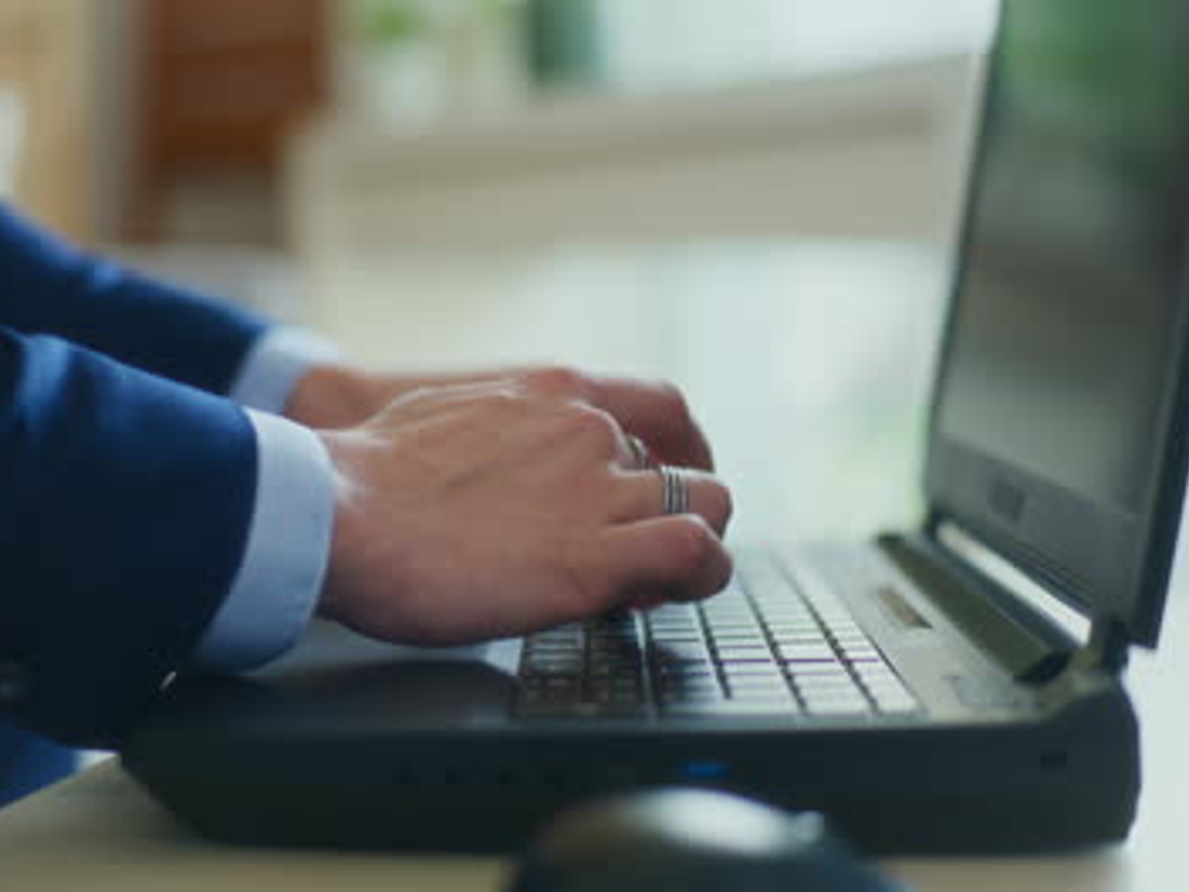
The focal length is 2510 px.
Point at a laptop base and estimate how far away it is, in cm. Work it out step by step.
Location: (589, 761)
Edges: (133, 772), (1136, 782)
Size in pixels = √((1136 − 133)² + (782 − 772)²) = 1003 px
True size ≈ 26.9 cm
Distance from the camera = focal length × true size / size in pixels = 2510 × 26.9 / 1003 = 67.3 cm
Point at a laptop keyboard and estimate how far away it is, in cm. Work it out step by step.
Location: (714, 660)
Edges: (521, 667), (883, 657)
Size in pixels = √((883 − 521)² + (667 − 657)²) = 362 px
True size ≈ 10.8 cm
Distance from the camera = focal length × true size / size in pixels = 2510 × 10.8 / 362 = 74.9 cm
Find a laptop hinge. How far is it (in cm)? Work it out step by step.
Location: (988, 606)
Edges: (883, 538), (1065, 667)
Size in pixels = √((1065 − 883)² + (667 − 538)²) = 223 px
True size ≈ 7.2 cm
Distance from the camera = focal length × true size / size in pixels = 2510 × 7.2 / 223 = 81.0 cm
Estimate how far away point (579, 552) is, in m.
0.771
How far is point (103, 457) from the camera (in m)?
0.716
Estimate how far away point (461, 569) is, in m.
0.755
